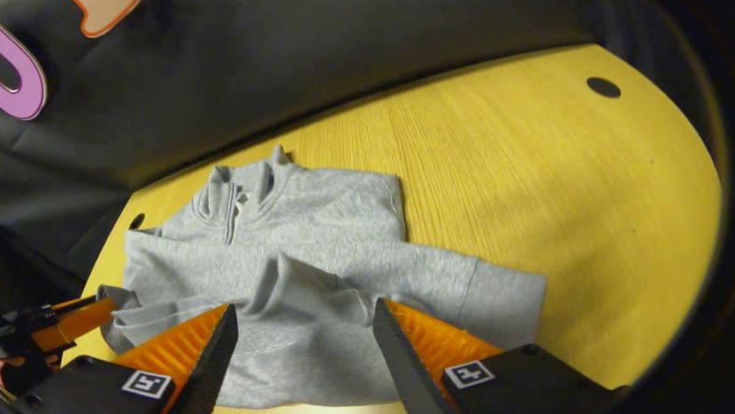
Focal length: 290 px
1. Say the depth of the spot at (x=250, y=120). Give it in mm. Format: JSON
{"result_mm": 398}
2. So how far is the spot at (x=361, y=262) from the spot at (x=389, y=340)? Give it in mm. Format: JSON
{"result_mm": 96}
3. Guess how far the spot at (x=396, y=215) is from the lens. Give it in mm. Format: JSON
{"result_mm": 238}
